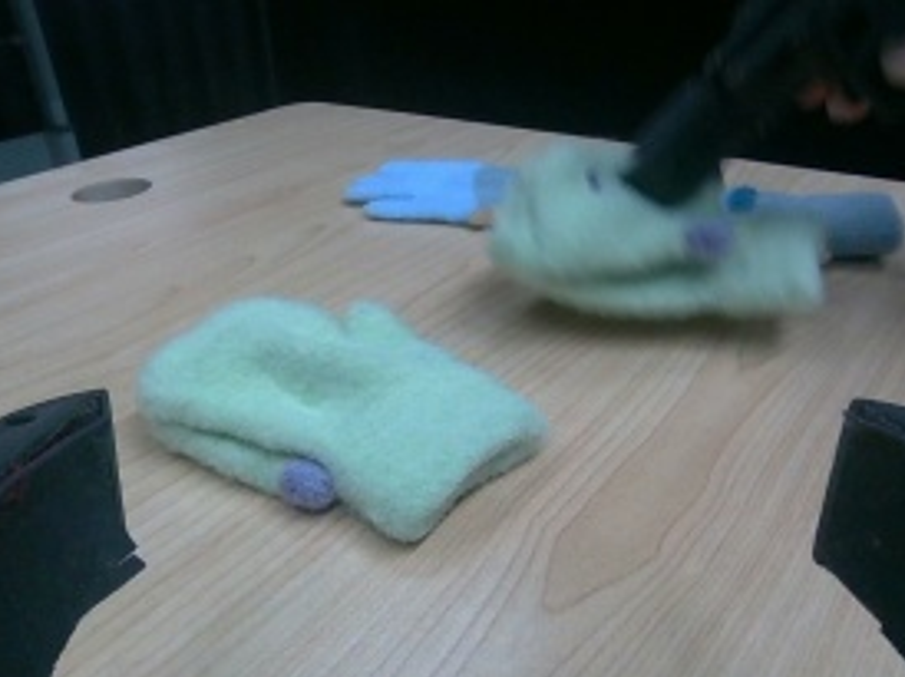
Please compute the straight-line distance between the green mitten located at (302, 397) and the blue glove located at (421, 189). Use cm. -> 21.9 cm
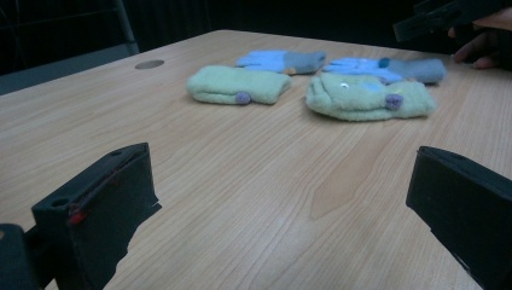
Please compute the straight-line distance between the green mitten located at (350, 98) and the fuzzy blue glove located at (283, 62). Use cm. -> 15.8 cm
